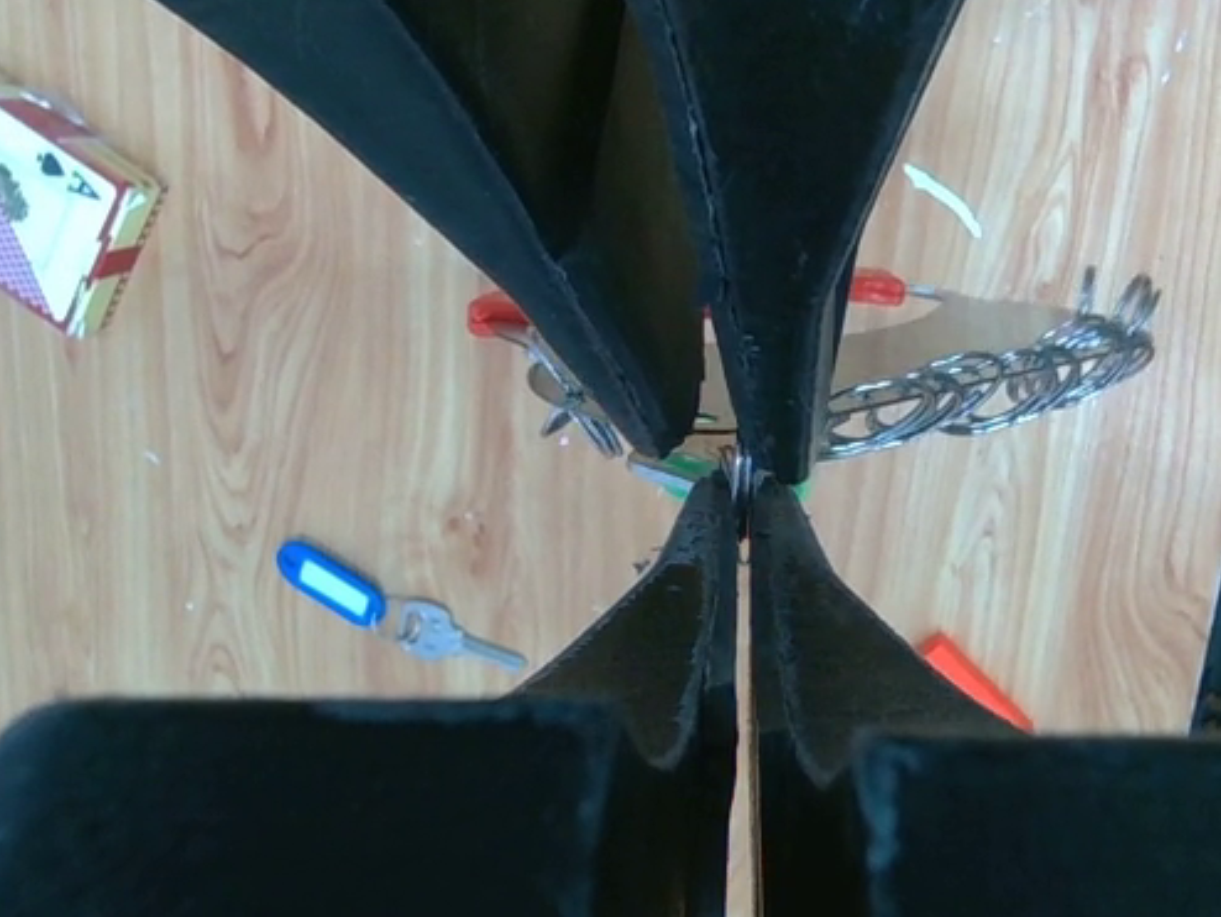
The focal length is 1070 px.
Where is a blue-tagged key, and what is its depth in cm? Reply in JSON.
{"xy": [325, 579], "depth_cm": 41.7}
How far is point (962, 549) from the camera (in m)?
0.381
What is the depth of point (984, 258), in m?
0.356
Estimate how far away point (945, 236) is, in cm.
35.7
